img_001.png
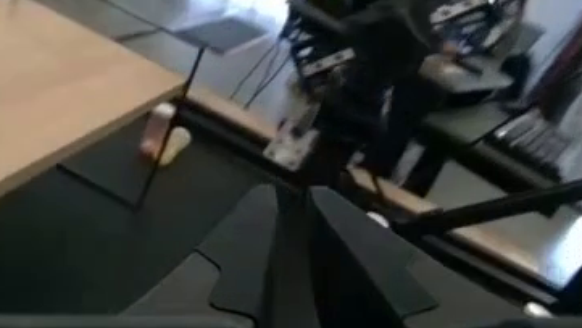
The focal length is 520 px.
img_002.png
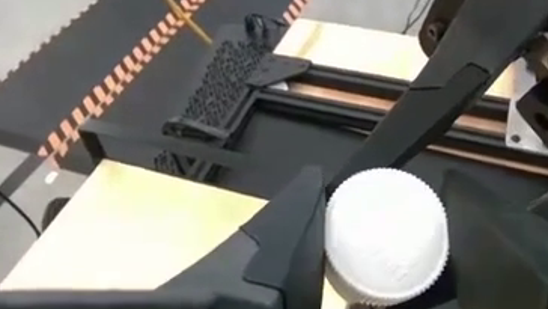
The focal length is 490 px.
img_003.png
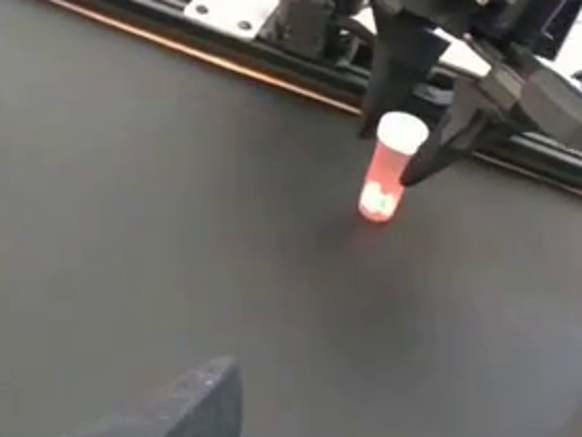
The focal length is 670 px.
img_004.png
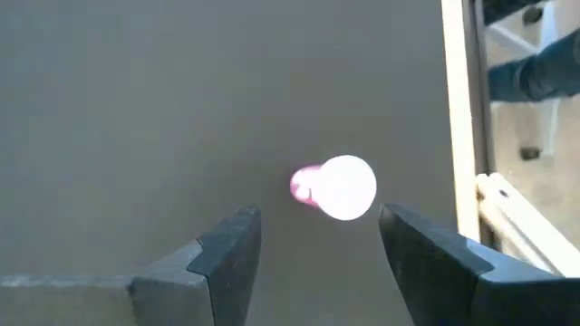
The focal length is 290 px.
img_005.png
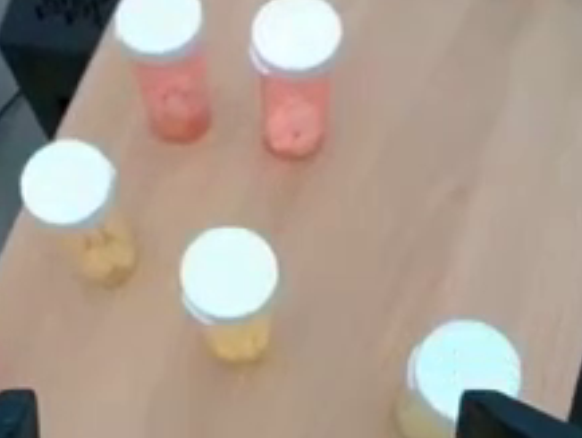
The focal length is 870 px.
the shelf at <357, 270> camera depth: 29.9 cm.
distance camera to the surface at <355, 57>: 33.2 cm.
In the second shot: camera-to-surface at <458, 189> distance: 9.1 cm.
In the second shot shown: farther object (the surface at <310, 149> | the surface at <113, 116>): The surface at <113, 116>.
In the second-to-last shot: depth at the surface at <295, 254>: 17.6 cm.
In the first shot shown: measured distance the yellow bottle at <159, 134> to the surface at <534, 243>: 61.5 cm.
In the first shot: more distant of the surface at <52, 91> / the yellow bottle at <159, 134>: The yellow bottle at <159, 134>.
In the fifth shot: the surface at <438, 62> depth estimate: 33.2 cm.
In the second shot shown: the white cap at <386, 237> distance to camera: 9.4 cm.
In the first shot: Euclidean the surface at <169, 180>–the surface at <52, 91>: 26.0 cm.
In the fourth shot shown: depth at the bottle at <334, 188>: 12.1 cm.
